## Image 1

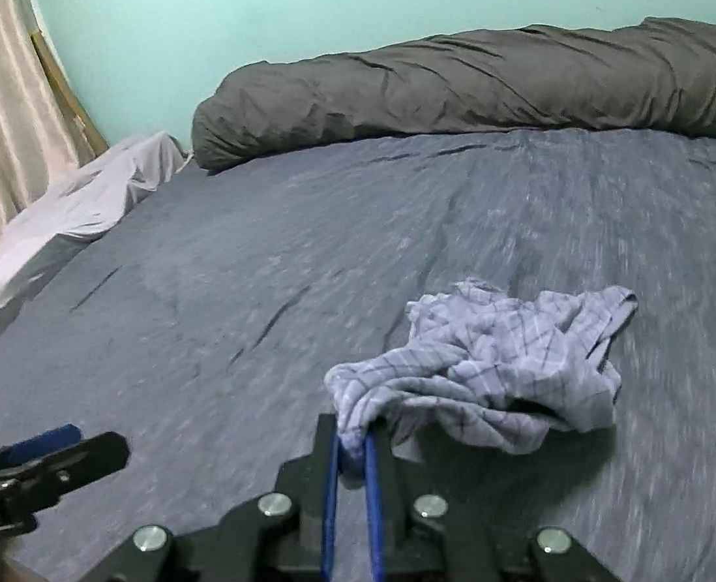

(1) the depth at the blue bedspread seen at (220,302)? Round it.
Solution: 51 cm.
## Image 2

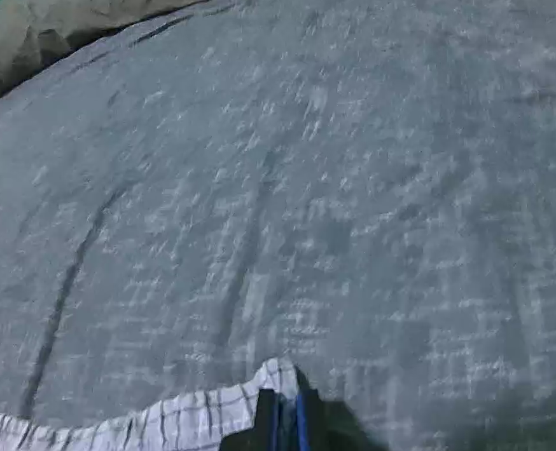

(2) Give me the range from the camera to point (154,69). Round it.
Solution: Estimated at 40 cm.
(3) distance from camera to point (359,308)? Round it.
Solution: Roughly 14 cm from the viewpoint.
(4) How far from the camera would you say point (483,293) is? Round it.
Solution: It's about 13 cm away.
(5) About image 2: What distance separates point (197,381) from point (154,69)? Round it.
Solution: ~37 cm
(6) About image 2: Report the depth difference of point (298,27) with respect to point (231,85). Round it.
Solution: 5 cm, approximately.
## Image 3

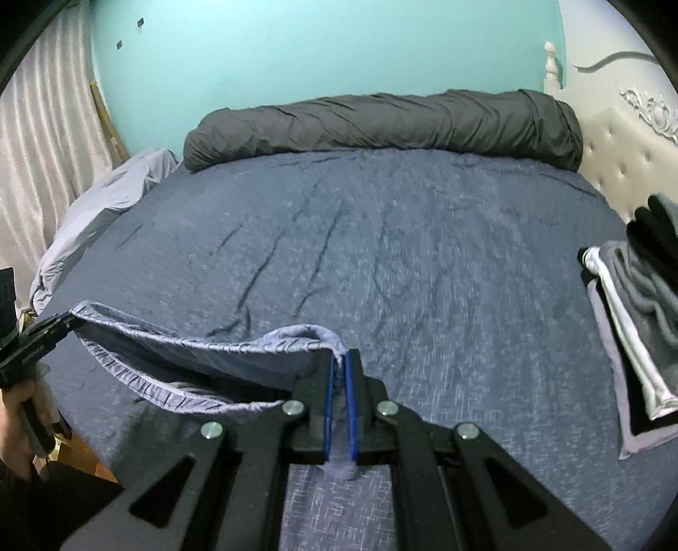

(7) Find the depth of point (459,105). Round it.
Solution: It's roughly 72 cm from the lens.
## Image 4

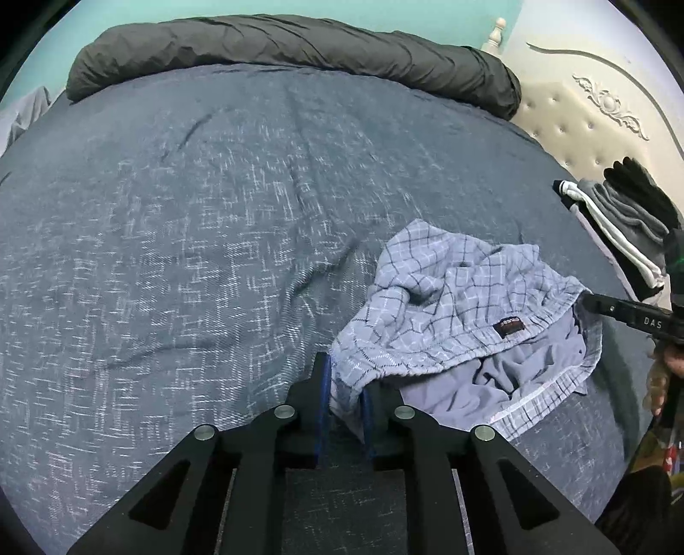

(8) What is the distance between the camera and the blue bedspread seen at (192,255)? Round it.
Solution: Somewhere near 16 cm.
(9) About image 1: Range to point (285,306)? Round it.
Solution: 46 cm, roughly.
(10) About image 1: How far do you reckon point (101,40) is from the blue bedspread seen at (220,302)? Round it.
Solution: Roughly 163 cm.
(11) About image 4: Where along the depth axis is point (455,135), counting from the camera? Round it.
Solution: Depth: 48 cm.
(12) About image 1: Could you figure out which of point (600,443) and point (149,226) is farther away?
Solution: Point (149,226) sits farther back.
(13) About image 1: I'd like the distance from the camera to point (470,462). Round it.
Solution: The camera is 26 cm from point (470,462).
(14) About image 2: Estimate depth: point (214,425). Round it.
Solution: I'd say 12 cm.
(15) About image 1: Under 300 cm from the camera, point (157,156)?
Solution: Yep.
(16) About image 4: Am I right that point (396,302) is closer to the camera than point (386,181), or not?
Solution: Yep.
